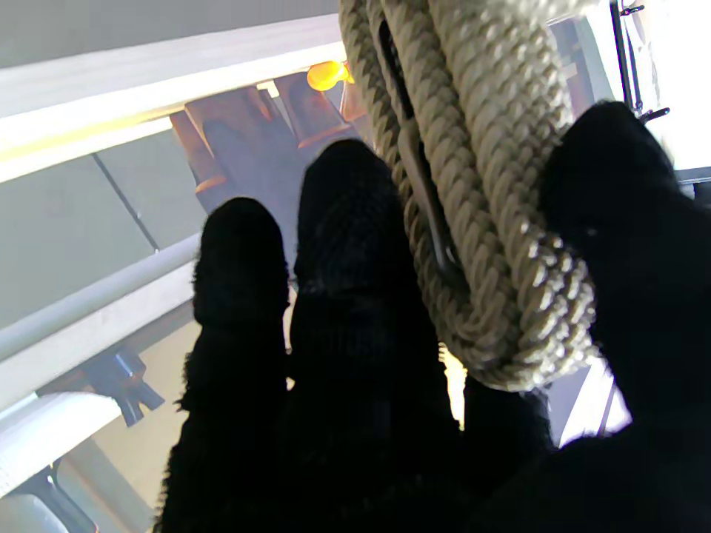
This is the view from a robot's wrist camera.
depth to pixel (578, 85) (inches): 33.0
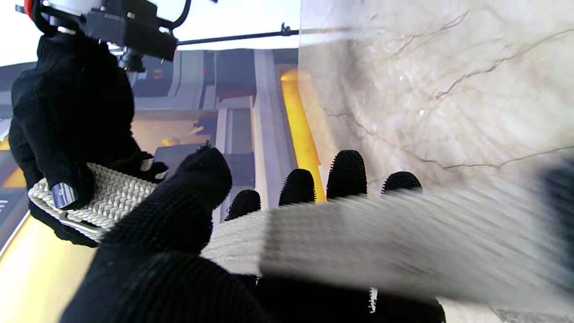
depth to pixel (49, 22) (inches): 6.5
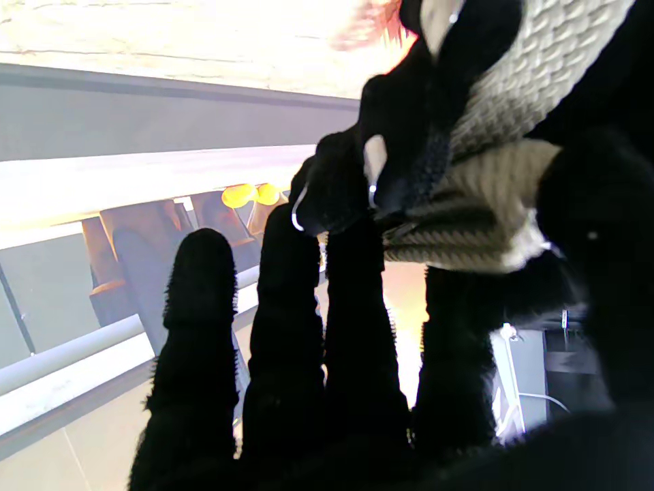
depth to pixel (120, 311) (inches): 13.9
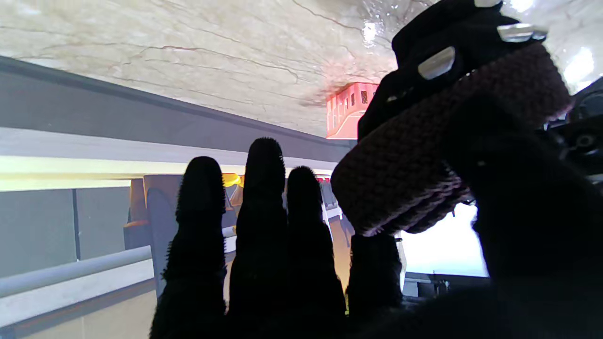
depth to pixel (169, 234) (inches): 15.4
